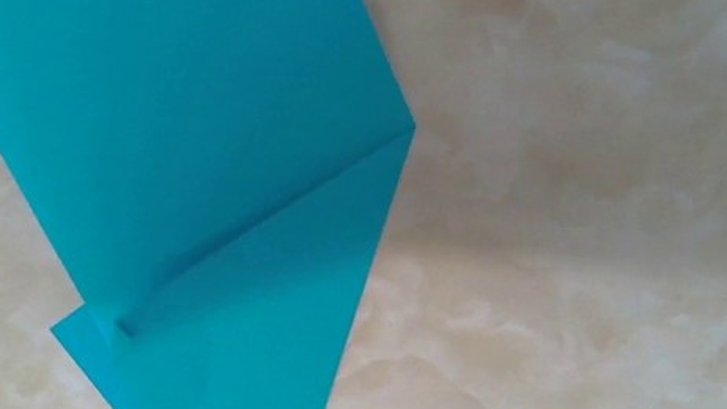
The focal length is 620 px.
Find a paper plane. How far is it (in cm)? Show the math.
Position in the image: (191, 167)
Opposite edges: (50, 241), (395, 82)
Span in pixels = √((395 − 50)² + (241 − 82)²) = 380 px
Physical span ≈ 9.6 cm
Depth = focal length × physical span ÷ span in pixels = 620 × 9.6 ÷ 380 = 15.7 cm
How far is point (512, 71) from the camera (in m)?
0.167
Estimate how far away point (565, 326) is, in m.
0.168
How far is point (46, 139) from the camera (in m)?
0.138
